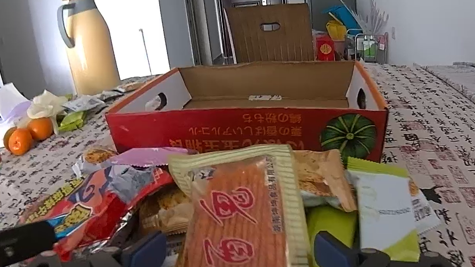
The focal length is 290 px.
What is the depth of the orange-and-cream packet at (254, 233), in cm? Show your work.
Actual size: about 7.4 cm
Endpoints: (186, 237), (307, 231)
Size in the image = sqrt((307 - 186)^2 + (237 - 231)^2) = 121 px
Depth = focal length * actual size / size in the image = 290 * 7.4 / 121 = 17.7 cm
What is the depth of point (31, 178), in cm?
35.8
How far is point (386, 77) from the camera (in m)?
0.586
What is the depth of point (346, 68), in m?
0.440
